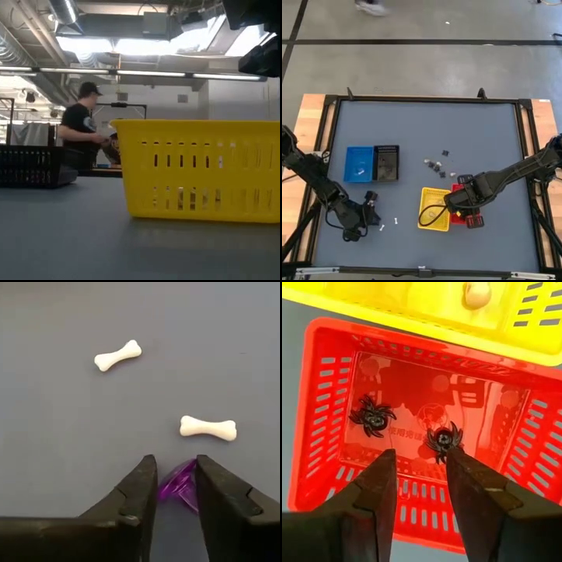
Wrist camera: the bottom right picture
Tell me how far it is between the point at column 367, row 497 and the black spider near column 444, row 439. Round it. Tell me briefly.
~13 cm
In this image, which is closer: the black spider near column 444, row 439 or the point at column 474, row 482? Tell me briefly.
The point at column 474, row 482 sits closer.
Next, the distance between the point at column 485, row 523 and the point at column 332, row 319. Round it. Tell me briefly.
approx 10 cm
